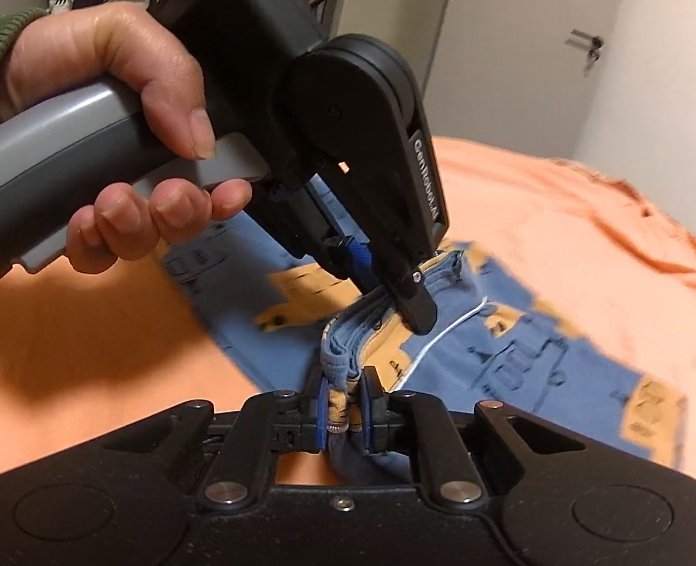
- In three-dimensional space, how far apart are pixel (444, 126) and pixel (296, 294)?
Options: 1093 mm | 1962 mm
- 1962 mm
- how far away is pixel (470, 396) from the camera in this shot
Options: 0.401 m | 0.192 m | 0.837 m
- 0.192 m
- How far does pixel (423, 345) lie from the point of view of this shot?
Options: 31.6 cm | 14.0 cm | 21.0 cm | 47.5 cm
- 21.0 cm
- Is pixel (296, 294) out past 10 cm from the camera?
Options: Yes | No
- Yes
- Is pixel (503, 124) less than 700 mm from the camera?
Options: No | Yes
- No
